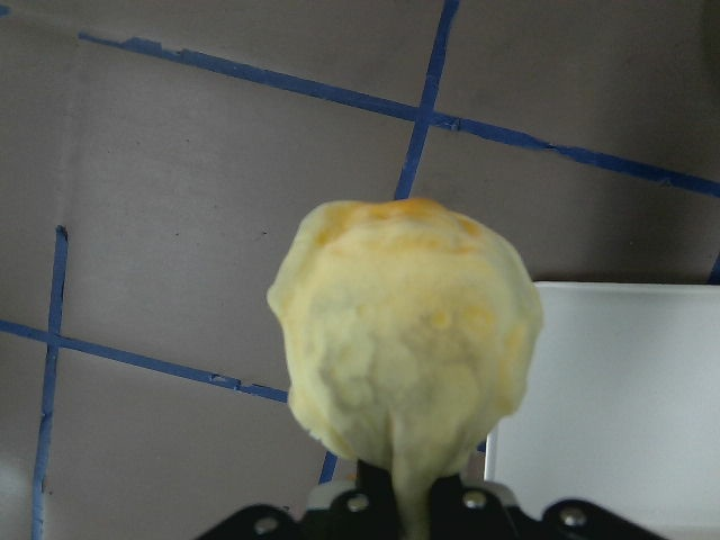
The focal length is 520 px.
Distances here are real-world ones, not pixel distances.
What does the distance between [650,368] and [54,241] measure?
46.1 cm

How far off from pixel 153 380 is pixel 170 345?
35 mm

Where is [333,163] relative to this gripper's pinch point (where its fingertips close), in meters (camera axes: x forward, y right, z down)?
(0.213, -0.032, -0.133)

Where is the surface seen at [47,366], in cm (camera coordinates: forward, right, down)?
(42.7, -25.8, 7.9)

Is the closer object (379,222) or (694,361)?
(379,222)

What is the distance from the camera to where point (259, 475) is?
1.437ft

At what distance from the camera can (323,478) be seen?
1.425 ft

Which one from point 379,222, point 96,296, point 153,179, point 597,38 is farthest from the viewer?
point 96,296

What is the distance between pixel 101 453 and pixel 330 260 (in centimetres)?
39.8

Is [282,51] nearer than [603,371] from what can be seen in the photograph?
Yes

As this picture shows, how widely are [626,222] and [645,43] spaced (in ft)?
0.387

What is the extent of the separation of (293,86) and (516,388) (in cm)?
28.3

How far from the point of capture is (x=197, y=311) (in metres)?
0.407

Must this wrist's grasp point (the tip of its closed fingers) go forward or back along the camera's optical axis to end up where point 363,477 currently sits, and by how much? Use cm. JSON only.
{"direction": "back", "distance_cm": 3.3}

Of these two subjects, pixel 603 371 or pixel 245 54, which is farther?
pixel 603 371

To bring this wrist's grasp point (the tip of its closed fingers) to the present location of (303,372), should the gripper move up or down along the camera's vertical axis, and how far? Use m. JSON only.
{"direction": "up", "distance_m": 0.030}

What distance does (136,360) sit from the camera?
42.1 centimetres

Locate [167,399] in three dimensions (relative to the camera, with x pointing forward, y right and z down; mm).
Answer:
(427, -159, 106)

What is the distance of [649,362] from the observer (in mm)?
388

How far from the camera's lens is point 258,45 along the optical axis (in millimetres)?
357

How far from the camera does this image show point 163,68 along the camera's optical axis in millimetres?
364

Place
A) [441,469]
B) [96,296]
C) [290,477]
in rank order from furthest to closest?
1. [290,477]
2. [96,296]
3. [441,469]

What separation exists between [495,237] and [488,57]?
0.781 ft

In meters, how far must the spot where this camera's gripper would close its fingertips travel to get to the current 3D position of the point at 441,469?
0.033

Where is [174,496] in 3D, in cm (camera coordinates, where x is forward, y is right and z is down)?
(44.9, -16.1, 19.5)

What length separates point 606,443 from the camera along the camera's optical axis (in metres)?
0.404

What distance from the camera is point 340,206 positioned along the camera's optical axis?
16.6cm
